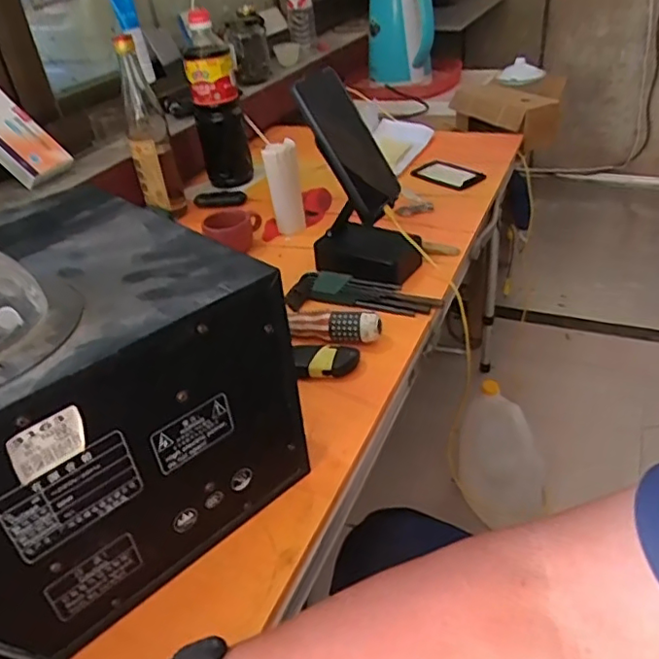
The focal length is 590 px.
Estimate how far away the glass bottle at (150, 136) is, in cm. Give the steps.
Opposite edges: (123, 34), (168, 212)
Real size: about 27.4 cm
Size in the image = sqrt((168 - 123)^2 + (212 - 34)^2) = 184 px
Depth = focal length * real size / size in the image = 590 * 27.4 / 184 = 87.9 cm
